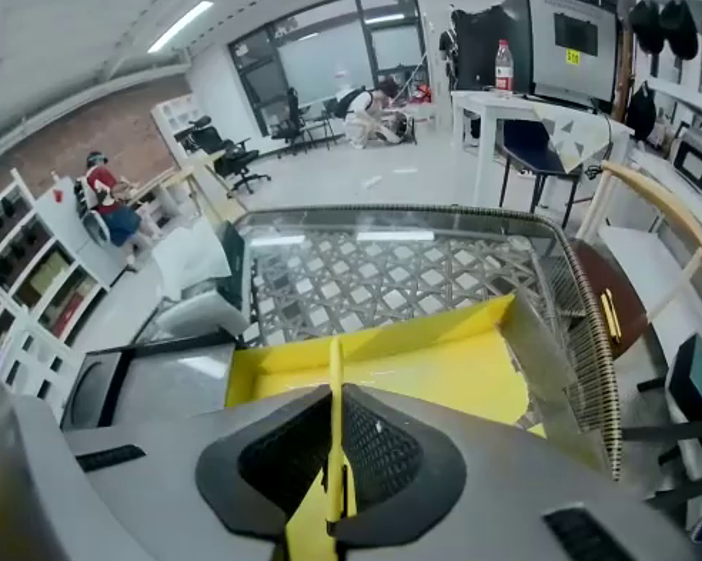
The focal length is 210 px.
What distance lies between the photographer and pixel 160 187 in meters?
2.62

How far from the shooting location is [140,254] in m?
2.24

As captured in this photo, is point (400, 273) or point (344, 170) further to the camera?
point (344, 170)

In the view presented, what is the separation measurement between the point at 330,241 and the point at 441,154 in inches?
98.17

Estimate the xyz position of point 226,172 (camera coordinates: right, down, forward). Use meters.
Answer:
(-1.597, -1.417, 2.353)

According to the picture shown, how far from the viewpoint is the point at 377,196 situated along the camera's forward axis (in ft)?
5.73

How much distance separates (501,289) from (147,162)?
4852 millimetres

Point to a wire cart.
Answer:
[398, 269]

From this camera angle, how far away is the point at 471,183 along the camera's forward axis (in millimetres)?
1635

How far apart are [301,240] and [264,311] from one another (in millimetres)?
143

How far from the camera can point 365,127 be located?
263.5 cm

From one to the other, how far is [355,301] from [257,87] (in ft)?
17.33

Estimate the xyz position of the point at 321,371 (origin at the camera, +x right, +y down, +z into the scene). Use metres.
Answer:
(-0.026, 0.083, 0.185)

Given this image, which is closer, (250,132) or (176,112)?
(176,112)

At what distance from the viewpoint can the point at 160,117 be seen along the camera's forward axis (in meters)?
2.44

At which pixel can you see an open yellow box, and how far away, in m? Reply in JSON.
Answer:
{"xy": [441, 361], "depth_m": 0.175}

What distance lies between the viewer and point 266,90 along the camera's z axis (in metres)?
3.29

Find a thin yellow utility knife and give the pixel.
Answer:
(333, 411)

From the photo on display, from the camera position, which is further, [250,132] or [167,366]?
[250,132]

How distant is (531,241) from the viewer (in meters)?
0.25
